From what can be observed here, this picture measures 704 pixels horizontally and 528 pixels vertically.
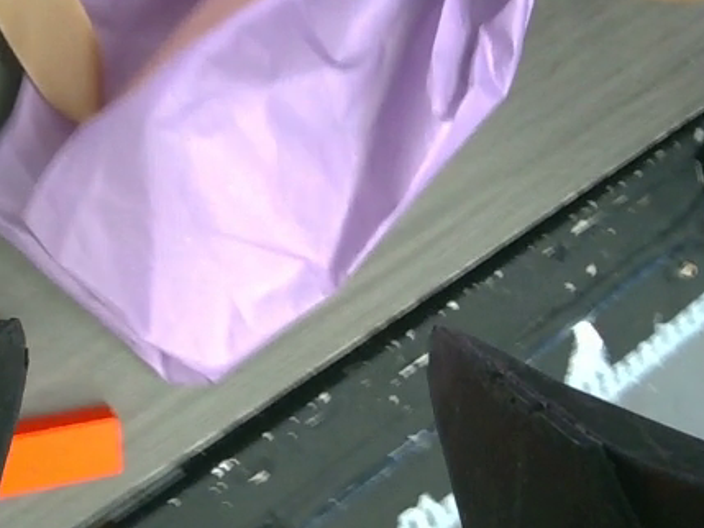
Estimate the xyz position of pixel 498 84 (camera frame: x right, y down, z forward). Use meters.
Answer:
(0.054, -0.068, 0.277)

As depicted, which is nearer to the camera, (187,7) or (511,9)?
(187,7)

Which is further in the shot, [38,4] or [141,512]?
[141,512]

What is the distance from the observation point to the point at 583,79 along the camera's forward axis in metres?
0.379

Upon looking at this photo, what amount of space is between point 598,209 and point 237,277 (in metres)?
0.233

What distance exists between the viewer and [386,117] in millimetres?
273

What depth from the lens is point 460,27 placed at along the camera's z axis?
0.868ft

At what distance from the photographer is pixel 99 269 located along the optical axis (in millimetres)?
218

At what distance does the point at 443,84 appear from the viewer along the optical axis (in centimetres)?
26.3

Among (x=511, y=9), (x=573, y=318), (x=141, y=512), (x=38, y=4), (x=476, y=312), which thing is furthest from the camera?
(x=573, y=318)

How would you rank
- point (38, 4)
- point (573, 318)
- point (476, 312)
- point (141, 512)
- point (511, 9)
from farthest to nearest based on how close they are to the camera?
1. point (573, 318)
2. point (476, 312)
3. point (141, 512)
4. point (511, 9)
5. point (38, 4)

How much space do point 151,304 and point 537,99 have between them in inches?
8.81

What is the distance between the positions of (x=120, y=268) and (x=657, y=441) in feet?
0.576

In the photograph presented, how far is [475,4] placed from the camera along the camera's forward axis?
0.265 m

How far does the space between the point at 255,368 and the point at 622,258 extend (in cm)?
23.0

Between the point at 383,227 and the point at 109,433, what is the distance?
137mm

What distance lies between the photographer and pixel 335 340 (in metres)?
0.340

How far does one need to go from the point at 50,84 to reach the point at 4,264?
0.261 ft

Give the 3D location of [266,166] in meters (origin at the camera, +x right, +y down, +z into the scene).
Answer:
(-0.031, -0.035, 0.252)

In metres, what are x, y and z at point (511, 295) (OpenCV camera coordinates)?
(0.082, 0.017, 0.393)

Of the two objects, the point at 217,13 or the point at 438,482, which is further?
the point at 438,482

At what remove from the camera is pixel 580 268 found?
415 millimetres

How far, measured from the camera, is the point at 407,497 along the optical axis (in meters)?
0.391
